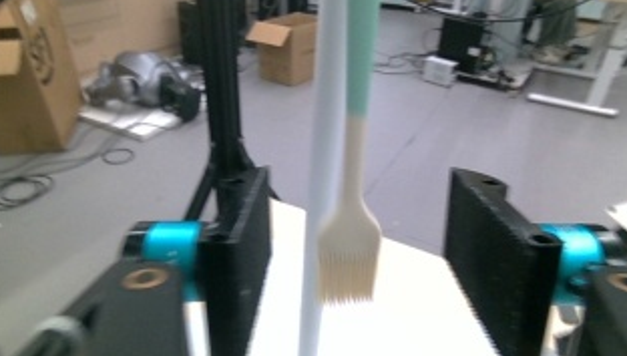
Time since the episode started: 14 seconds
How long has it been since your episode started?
14 seconds
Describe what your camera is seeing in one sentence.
A pale brush with a mint-green handle hangs bristles-down between two black gripper jaws, above a white surface, with cardboard boxes, cables and equipment on a grey floor behind.
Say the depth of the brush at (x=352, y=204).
0.19 metres
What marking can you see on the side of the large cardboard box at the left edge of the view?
A dark printed circular marking
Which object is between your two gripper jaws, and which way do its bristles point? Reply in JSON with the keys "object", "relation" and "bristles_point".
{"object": "brush", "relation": "between the gripper jaws", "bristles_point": "down"}
